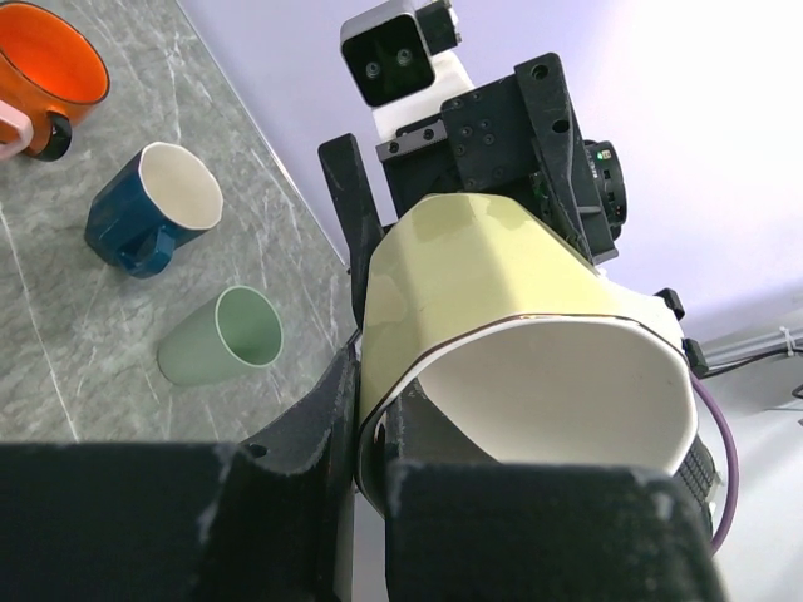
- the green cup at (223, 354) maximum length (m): 0.117
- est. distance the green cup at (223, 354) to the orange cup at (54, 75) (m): 0.301
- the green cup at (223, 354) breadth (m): 0.071
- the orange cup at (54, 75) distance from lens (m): 0.441
